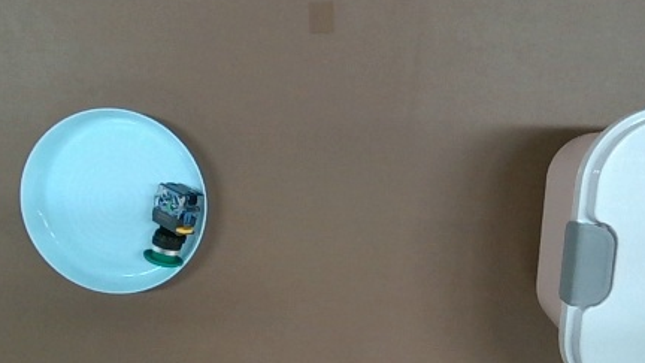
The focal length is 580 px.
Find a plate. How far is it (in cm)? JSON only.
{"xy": [93, 174], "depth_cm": 58.1}
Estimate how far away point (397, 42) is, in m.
0.552
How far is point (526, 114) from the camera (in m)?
0.563
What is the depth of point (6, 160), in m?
0.580
